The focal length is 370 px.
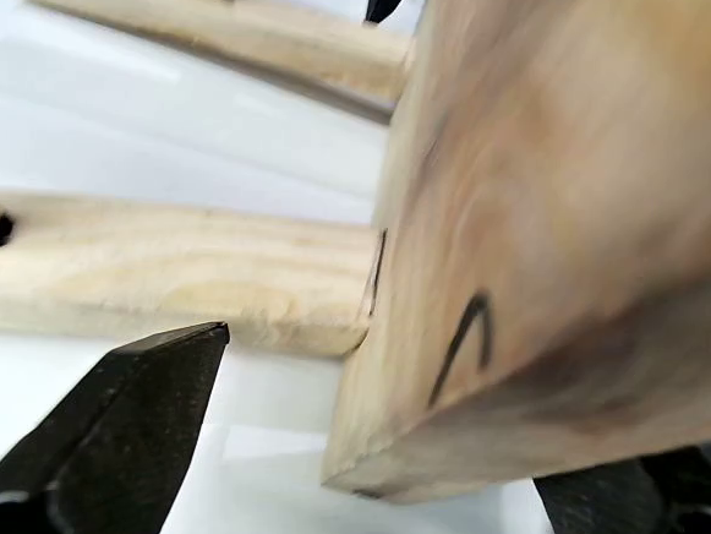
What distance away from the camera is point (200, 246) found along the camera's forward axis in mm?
97

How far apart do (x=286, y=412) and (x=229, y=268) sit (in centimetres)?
4.5

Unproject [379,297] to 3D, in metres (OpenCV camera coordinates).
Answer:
(0.006, 0.007, 0.087)

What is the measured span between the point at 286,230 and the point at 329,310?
0.083 ft

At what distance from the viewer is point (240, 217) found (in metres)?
0.10

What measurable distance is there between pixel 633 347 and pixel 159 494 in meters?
0.08

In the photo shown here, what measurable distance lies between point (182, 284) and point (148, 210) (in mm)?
26

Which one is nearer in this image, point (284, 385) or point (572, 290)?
point (572, 290)

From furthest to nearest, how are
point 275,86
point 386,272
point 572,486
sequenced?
point 275,86 > point 386,272 > point 572,486

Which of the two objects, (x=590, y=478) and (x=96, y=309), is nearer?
(x=590, y=478)

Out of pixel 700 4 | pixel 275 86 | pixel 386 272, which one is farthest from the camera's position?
pixel 275 86

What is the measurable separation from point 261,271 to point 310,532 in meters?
0.07

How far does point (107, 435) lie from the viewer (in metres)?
0.06

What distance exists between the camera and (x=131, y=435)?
0.06m

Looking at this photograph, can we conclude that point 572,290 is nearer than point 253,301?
Yes

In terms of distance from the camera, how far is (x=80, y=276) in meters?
0.09

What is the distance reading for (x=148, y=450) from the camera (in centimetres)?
6.4

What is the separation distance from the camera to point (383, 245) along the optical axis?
4.04 inches

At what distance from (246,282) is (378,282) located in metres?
0.03

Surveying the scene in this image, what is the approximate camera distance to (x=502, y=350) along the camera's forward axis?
0.04m

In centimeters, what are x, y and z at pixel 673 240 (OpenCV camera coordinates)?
(3.1, -0.3, 3.5)

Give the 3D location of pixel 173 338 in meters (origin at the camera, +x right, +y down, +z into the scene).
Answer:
(-0.036, 0.014, 0.074)

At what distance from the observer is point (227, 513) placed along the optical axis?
0.09 m
